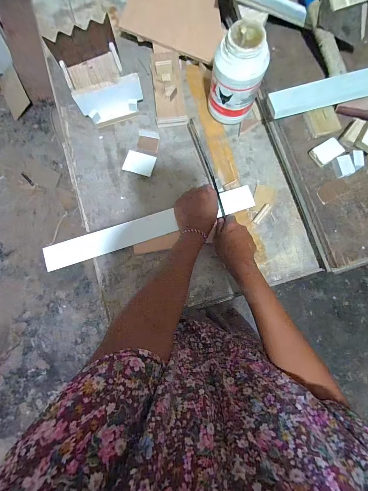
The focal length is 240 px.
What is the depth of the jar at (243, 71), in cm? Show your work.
Edge pixels: (256, 21), (216, 121)
Physical size ≈ 20.7 cm
Size in the image = sqrt((256 - 216)^2 + (121 - 21)^2) = 108 px
Depth = focal length * physical size / size in the image = 240 * 20.7 / 108 = 46.0 cm
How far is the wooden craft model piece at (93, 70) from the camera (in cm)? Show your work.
Edge pixels: (75, 26), (122, 120)
Physical size ≈ 21.9 cm
Size in the image = sqrt((122 - 75)^2 + (120 - 26)^2) = 105 px
Depth = focal length * physical size / size in the image = 240 * 21.9 / 105 = 50.1 cm
